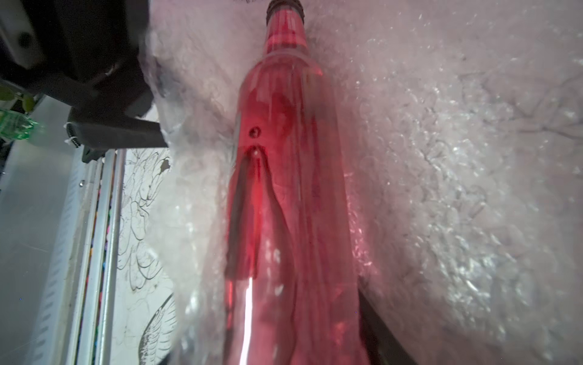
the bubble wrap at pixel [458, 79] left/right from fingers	8.6 centimeters to the right.
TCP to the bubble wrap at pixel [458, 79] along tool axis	5.2 centimeters.
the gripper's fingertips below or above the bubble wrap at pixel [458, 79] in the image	Below.
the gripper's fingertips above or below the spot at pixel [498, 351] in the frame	Above.
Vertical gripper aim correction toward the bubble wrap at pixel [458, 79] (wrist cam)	Up.
